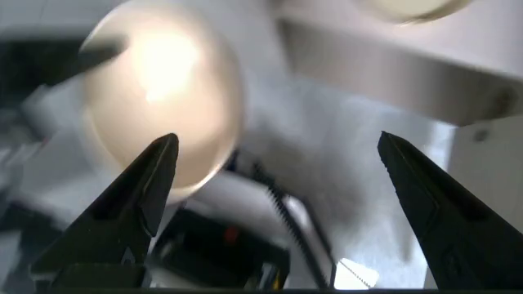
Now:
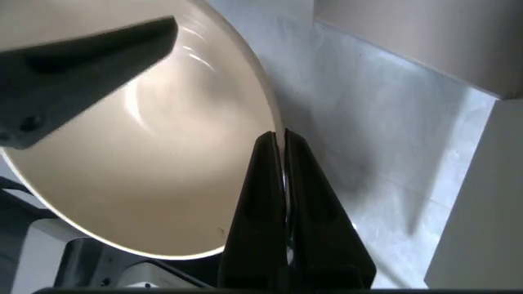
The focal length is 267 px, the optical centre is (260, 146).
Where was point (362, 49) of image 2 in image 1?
[339, 95]
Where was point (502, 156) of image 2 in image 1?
[463, 176]
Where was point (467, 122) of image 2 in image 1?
[440, 151]
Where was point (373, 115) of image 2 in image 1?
[356, 150]
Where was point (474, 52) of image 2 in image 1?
[426, 92]
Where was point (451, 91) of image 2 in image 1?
[420, 124]
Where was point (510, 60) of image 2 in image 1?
[456, 97]
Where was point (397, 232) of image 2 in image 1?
[393, 259]
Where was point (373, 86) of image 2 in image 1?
[352, 125]
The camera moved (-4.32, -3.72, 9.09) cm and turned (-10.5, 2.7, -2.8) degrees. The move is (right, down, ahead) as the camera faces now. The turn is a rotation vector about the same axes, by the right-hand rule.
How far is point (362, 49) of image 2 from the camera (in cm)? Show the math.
Match in image 1: (339, 95)
Lens distortion: small
Without the rotation = (339, 95) rotated by (10.5, -2.7, 2.8) degrees = (333, 47)
Shift in x = 333 - 362 = -29 px
Pixels from centre = 333 - 260 = 73 px
Depth = (focal length · move right - pixels from centre · move ahead) / shift = (267 · (-4.32) - 73 · 9.09) / (-29) = (-1153.44 - 663.57) / (-29) = -1817.01 / (-29) = 62.7 cm
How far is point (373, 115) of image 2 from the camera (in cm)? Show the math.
Match in image 1: (356, 150)
Lens distortion: small
Without the rotation = (356, 150) rotated by (10.5, -2.7, 2.8) degrees = (344, 105)
Shift in x = 344 - 373 = -29 px
Pixels from centre = 344 - 260 = 84 px
Depth = (focal length · move right - pixels from centre · move ahead) / shift = (267 · (-4.32) - 84 · 9.09) / (-29) = (-1153.44 - 763.56) / (-29) = -1917 / (-29) = 66.1 cm
